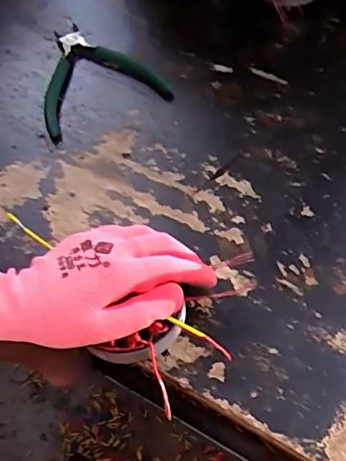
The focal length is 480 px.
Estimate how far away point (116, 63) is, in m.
0.51
